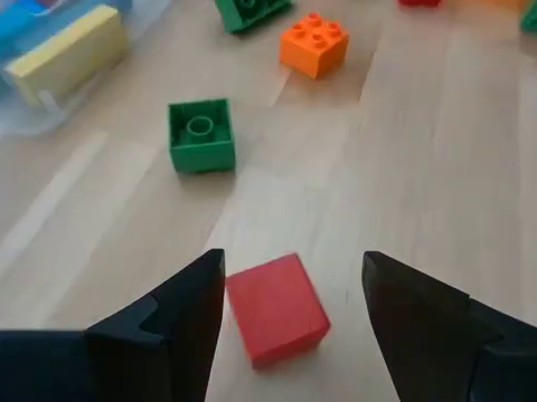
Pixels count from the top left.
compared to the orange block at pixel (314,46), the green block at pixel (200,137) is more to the left in this shot.
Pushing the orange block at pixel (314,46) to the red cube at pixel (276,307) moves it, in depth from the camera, closer
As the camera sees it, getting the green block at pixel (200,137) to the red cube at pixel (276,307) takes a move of 34 mm to the right, 69 mm down and 54 mm back.
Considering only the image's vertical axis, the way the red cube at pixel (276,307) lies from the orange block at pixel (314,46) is down.
